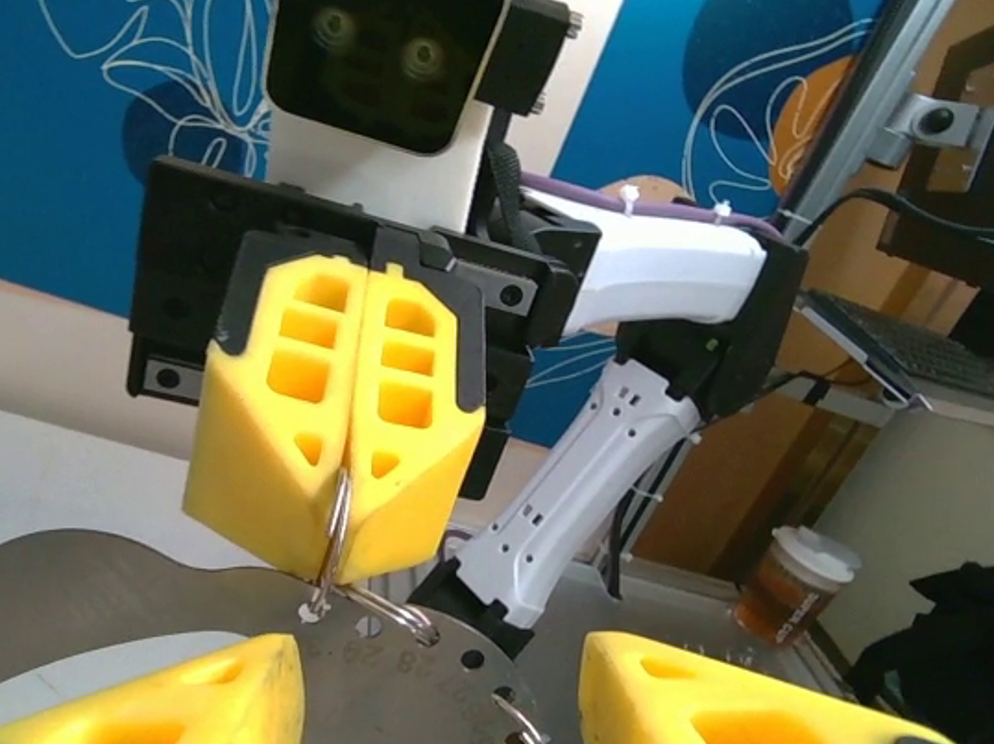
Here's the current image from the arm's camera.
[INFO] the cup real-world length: 0.145 m
